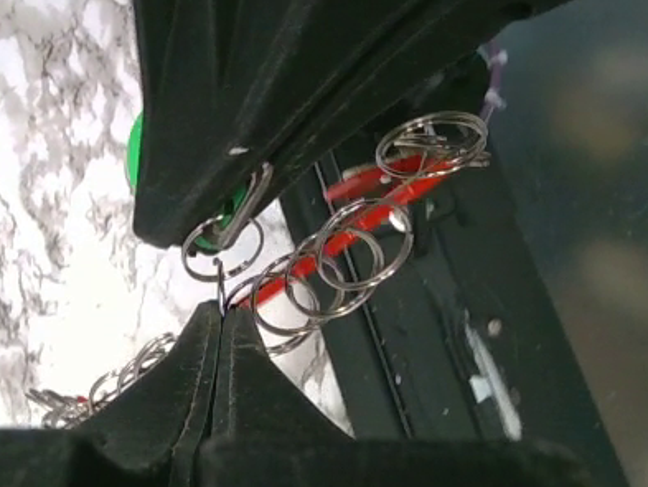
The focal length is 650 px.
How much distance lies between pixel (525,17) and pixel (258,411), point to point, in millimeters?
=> ~72 mm
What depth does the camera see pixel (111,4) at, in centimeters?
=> ~47.6 cm
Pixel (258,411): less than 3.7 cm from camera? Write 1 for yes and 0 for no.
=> 0
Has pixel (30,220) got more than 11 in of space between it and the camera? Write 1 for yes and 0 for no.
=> 1
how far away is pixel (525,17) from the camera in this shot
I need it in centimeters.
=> ~10.4 cm
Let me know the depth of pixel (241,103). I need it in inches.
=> ~4.3 in
